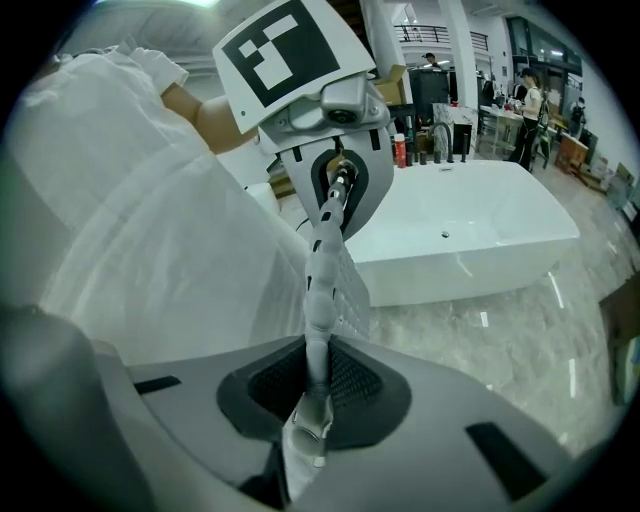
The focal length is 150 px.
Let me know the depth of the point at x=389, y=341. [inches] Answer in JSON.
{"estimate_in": 35.7}
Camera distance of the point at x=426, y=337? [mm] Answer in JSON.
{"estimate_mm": 829}
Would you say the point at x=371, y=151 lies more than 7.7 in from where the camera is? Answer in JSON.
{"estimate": false}
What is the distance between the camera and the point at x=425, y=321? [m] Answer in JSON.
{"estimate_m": 0.886}
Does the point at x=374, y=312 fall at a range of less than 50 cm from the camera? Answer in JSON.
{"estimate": false}
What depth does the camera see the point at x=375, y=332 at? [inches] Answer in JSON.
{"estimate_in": 38.3}
